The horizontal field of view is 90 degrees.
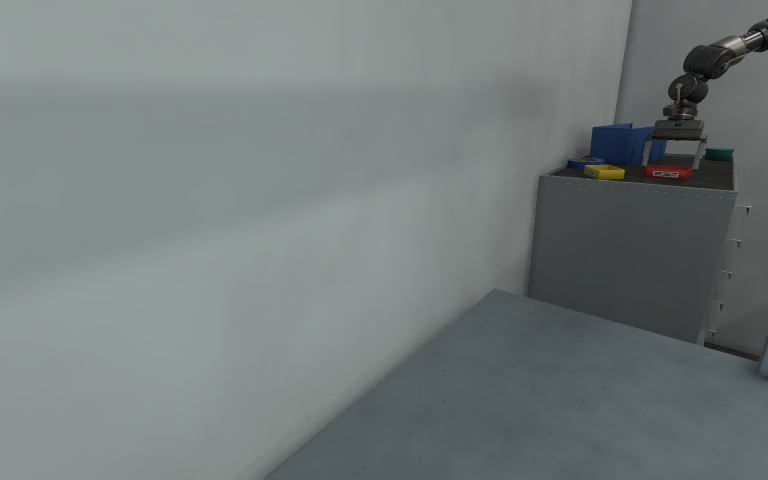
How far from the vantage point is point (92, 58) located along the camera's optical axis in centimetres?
31.6

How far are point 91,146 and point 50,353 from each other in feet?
0.592

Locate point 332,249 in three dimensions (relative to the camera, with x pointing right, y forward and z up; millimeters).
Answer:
(-76, 567, -14)

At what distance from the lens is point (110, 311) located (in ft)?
1.182

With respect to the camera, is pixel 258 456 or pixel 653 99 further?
pixel 653 99

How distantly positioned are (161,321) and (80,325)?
68 millimetres

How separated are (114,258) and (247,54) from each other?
0.806ft

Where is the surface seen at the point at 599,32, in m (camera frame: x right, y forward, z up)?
(0.780, 1.400, 0.751)

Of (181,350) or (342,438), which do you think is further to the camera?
(342,438)

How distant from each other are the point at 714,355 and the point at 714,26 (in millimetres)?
1576

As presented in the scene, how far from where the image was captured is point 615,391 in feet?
1.930

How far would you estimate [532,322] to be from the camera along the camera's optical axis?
777 millimetres

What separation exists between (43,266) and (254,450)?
0.352 m

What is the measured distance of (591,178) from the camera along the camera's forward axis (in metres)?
1.157

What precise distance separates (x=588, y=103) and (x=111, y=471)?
167.9cm

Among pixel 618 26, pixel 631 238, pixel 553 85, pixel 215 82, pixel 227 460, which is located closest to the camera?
pixel 215 82

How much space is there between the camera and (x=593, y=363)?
2.137 feet

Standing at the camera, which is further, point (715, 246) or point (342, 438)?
point (715, 246)

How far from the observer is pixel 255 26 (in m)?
0.415

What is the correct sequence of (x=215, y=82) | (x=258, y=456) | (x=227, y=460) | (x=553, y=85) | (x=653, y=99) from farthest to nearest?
1. (x=653, y=99)
2. (x=553, y=85)
3. (x=258, y=456)
4. (x=227, y=460)
5. (x=215, y=82)

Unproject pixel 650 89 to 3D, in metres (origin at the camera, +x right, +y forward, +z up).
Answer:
(1.197, 1.736, 0.676)

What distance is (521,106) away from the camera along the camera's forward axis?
0.992m

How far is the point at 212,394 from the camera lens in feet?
1.508
